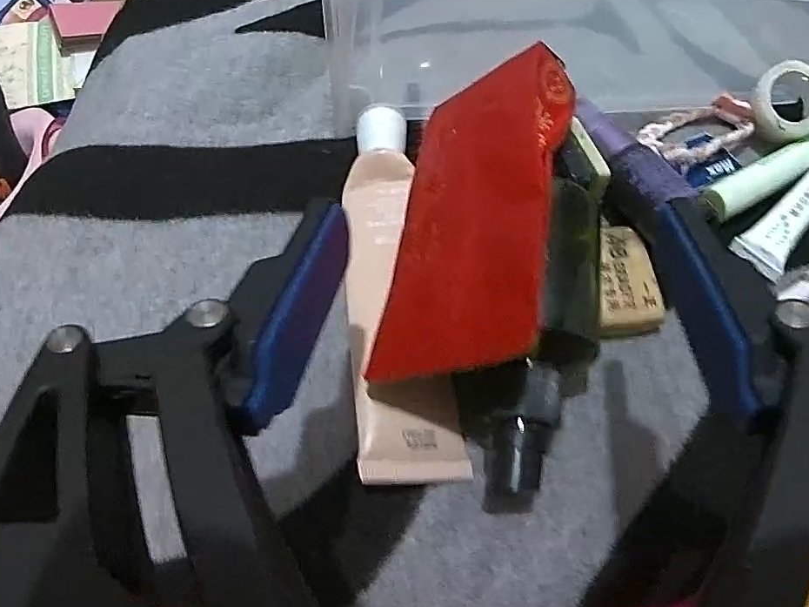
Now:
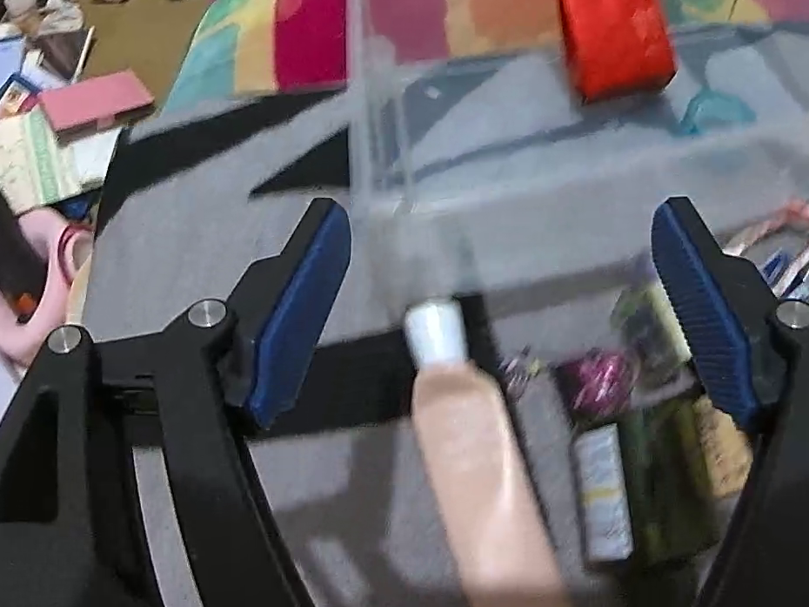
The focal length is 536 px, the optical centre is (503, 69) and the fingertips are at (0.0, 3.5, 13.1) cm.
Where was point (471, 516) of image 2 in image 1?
[380, 280]
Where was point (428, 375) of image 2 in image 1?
[365, 159]
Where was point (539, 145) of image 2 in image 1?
[495, 30]
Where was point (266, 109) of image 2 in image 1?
out of view
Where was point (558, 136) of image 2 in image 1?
[512, 26]
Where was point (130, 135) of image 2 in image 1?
out of view
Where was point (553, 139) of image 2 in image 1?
[508, 28]
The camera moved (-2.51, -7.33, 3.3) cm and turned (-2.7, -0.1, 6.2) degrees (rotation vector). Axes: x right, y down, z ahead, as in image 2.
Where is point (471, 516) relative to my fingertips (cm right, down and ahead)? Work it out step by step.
Same point in image 1: (380, 280)
Lens distortion: too large to triangulate
Depth by eye: about 12.4 cm
Right of the camera: about -1.0 cm
Down from the camera: about 14.0 cm
Offset = (right, down, depth) - fingertips = (-1.0, 14.0, 12.4) - (0.0, 3.5, 13.1) = (-1.0, 10.5, -0.7) cm
Would closing now pinch that exact spot? no
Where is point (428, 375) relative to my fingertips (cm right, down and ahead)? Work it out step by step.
Same point in image 1: (365, 159)
Lens distortion: too large to triangulate
Depth by eye: about 16.1 cm
Right of the camera: about -2.6 cm
Down from the camera: about 10.5 cm
Offset = (right, down, depth) - fingertips = (-2.6, 10.5, 16.1) - (0.0, 3.5, 13.1) = (-2.6, 7.0, 3.0) cm
Would closing now pinch that exact spot? no
